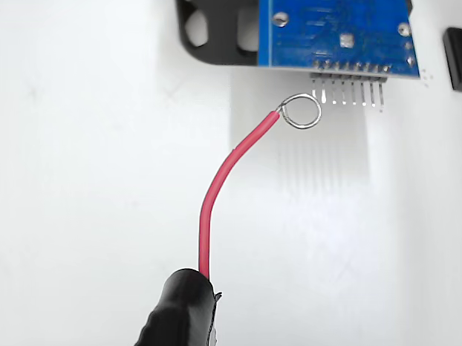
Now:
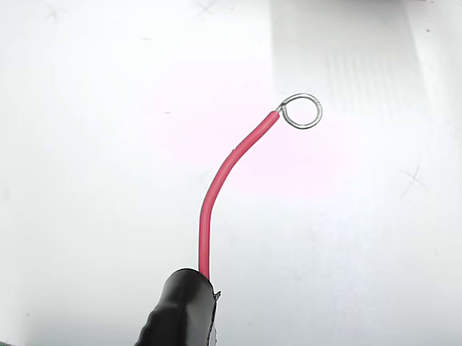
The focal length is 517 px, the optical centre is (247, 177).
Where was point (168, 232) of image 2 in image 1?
[137, 313]
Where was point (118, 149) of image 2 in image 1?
[93, 239]
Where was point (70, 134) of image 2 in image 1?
[52, 223]
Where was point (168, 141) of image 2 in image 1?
[134, 232]
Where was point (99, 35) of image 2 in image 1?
[71, 121]
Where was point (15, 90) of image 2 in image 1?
[1, 175]
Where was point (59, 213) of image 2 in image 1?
[49, 294]
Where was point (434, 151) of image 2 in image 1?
[371, 236]
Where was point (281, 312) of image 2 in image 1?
out of view
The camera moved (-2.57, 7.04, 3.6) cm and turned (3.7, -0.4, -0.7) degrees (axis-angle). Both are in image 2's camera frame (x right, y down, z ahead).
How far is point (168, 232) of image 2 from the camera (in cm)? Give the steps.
Same point in image 1: (137, 313)
Lens distortion: too large to triangulate
Estimated depth ≈ 24.1 cm
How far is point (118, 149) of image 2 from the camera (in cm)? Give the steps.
Same point in image 1: (93, 239)
Lens distortion: too large to triangulate
Estimated depth ≈ 26.0 cm
